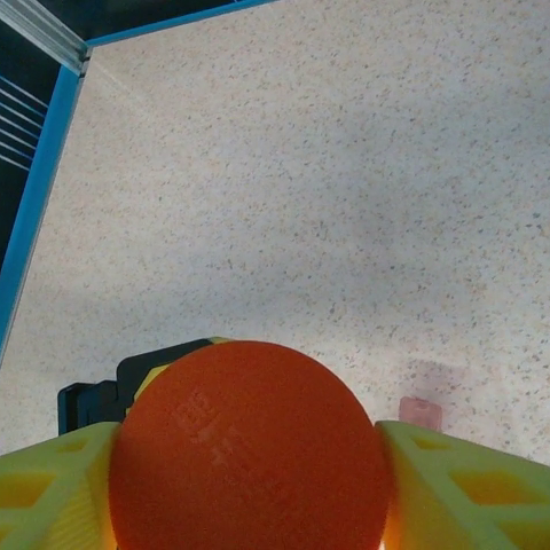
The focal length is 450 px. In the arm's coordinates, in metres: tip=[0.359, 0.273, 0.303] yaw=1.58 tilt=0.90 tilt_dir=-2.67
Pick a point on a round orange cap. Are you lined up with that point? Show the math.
Round orange cap: pixel (250, 452)
Spot straight below the gripper: (247, 446)
Error right in the image ≈ 0.006 m
Error up in the image ≈ 0.000 m
Image right, in the arm's axes = (cos(yaw), sin(yaw)) = (cos(1.58), sin(1.58)) = (-0.009, 1.000)
Image up, in the arm's axes = (-sin(yaw), cos(yaw)) = (-1.000, -0.009)
Move = error right × image right + error up × image up = 0.006 × (-0.009, 1.000) + 0.000 × (-1.000, -0.009) = (0.000, 0.006) m
New position = tip + move = (0.359, 0.273) + (0.000, 0.006) = (0.359, 0.279) m
Length of the move = √(0.000² + 0.006²) = 0.006 m
Lined up (within 0.02 m)? 0.006 < 0.02, so yes
